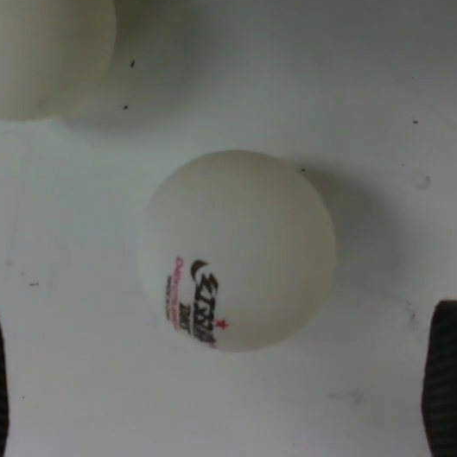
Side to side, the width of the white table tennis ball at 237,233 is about 3.8 centimetres.
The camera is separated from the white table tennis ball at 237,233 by 14.1 centimetres.
